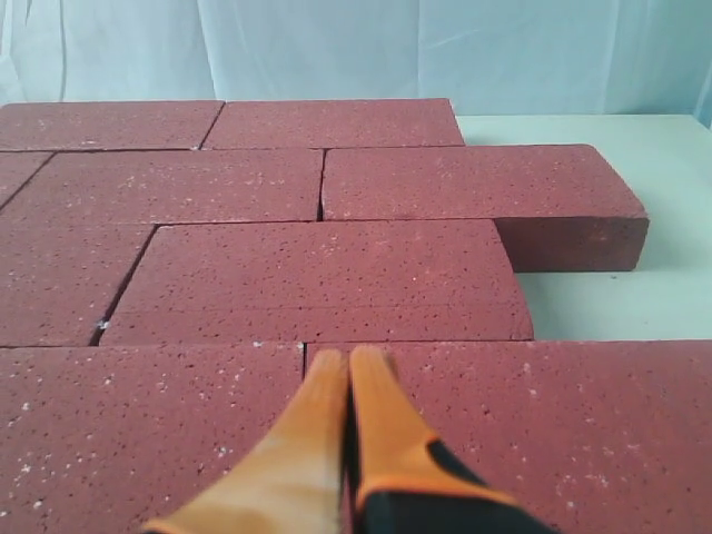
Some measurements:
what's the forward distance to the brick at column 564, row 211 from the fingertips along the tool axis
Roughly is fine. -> Estimated 28 cm.
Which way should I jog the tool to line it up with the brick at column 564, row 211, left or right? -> I'm going with right.
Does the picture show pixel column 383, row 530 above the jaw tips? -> No.
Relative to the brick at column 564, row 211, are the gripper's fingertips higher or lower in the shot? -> The gripper's fingertips are lower in the shot.
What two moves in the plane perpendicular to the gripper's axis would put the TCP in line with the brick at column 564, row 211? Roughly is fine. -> Shift 15 cm to the right and 4 cm down.
